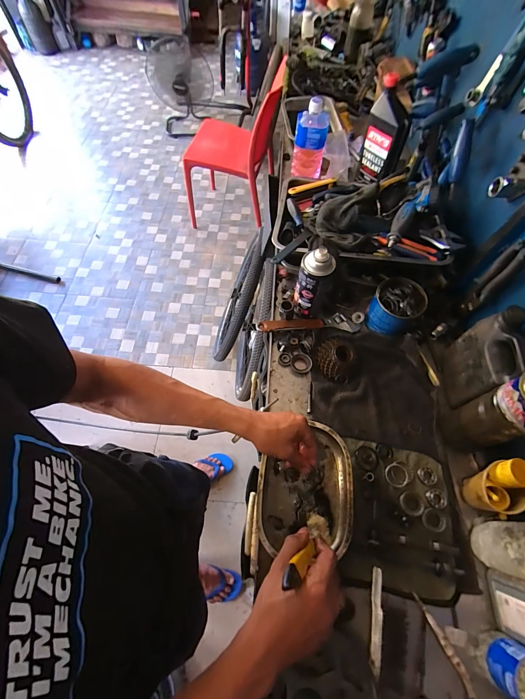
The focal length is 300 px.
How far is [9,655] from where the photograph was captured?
16.3 centimetres

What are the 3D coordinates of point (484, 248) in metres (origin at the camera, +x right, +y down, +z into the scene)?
(0.442, -0.202, 0.591)

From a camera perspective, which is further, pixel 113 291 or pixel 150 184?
pixel 150 184

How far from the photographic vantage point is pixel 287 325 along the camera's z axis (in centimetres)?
64.6

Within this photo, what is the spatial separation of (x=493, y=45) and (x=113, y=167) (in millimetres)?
2439

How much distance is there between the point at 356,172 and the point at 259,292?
0.54m

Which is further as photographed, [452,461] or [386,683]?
[452,461]

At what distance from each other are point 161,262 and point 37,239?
2.824 feet

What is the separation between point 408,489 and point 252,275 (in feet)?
3.15

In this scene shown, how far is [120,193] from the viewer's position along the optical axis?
212.4cm

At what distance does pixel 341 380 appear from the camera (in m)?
0.62

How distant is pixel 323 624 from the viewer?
0.33 m

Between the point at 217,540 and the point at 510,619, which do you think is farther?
the point at 217,540

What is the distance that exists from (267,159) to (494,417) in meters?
2.47

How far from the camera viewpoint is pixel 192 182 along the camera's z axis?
2.28 metres

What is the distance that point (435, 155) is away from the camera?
2.524ft

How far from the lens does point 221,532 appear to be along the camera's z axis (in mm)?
1207

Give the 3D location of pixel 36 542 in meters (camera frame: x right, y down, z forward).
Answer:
(-0.149, 0.127, 0.195)

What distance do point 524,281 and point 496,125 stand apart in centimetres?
34.7

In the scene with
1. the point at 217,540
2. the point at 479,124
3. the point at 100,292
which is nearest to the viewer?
the point at 479,124

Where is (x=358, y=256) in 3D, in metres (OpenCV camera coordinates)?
(0.207, -0.202, 0.640)

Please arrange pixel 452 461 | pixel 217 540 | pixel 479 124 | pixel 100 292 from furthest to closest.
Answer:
pixel 100 292 → pixel 217 540 → pixel 479 124 → pixel 452 461

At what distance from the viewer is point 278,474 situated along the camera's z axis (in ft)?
1.72
